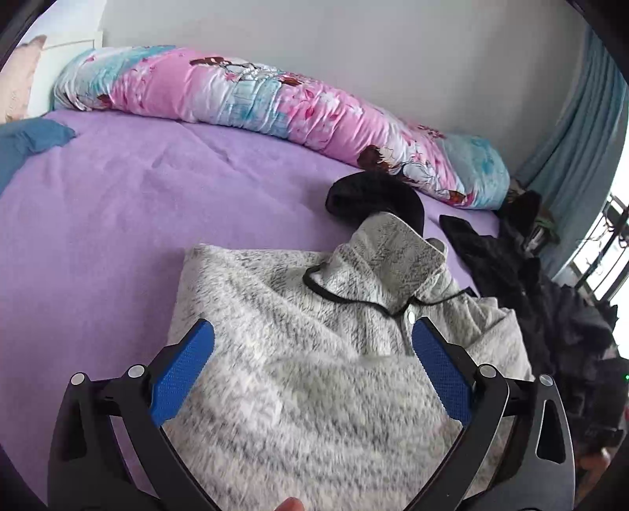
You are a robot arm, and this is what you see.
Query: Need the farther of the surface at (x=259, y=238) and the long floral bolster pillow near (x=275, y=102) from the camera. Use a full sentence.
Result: Comparing the long floral bolster pillow near (x=275, y=102) and the surface at (x=259, y=238), the more distant object is the long floral bolster pillow near (x=275, y=102).
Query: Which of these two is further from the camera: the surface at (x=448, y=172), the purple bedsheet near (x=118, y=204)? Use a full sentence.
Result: Comparing the purple bedsheet near (x=118, y=204) and the surface at (x=448, y=172), the more distant object is the surface at (x=448, y=172).
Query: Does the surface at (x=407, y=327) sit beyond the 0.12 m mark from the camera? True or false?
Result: True
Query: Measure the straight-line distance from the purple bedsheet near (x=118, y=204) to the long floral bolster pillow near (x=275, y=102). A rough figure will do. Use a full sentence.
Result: The purple bedsheet near (x=118, y=204) and the long floral bolster pillow near (x=275, y=102) sit about 0.47 m from each other.
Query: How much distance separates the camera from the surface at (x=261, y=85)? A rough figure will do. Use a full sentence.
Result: In this image, the depth of the surface at (x=261, y=85) is roughly 0.52 m.
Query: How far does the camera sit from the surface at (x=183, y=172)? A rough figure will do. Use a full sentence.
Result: Relative to the camera, the surface at (x=183, y=172) sits at a depth of 0.37 m.
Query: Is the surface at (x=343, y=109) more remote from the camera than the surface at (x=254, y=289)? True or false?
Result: True
